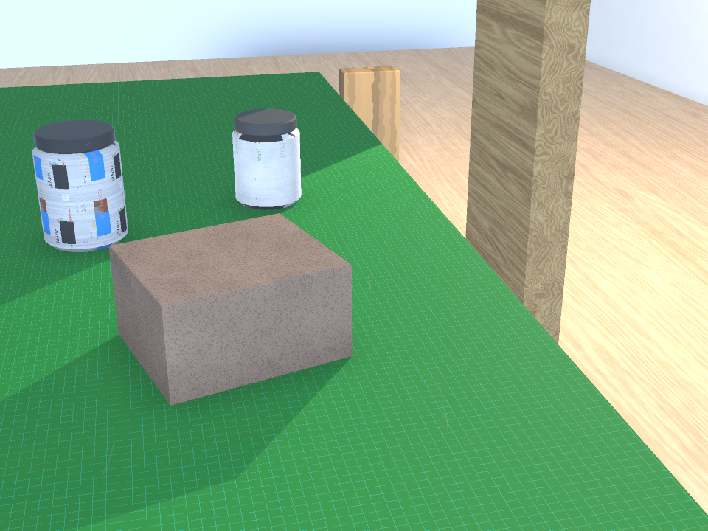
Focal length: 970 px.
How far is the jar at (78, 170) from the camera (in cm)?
103.6
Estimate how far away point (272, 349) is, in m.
0.779
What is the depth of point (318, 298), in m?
0.784
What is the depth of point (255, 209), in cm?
115.2
